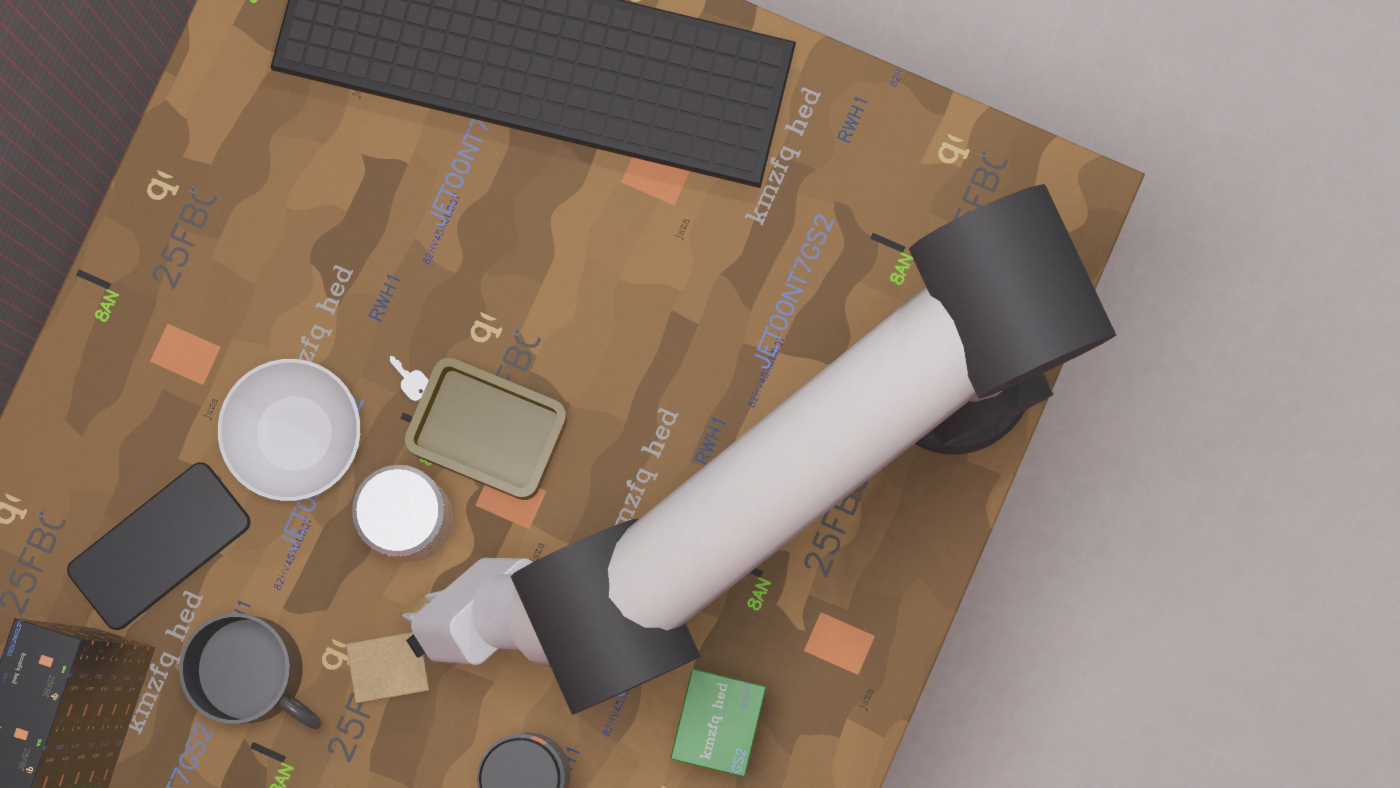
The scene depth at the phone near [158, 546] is 2.4 metres.
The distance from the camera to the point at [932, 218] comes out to 2.4 metres.
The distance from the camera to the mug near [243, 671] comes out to 2.4 metres.
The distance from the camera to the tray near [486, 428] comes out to 2.4 metres.
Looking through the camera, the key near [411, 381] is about 2.4 metres away.
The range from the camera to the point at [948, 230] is 1.8 metres.
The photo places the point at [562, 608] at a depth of 2.0 metres.
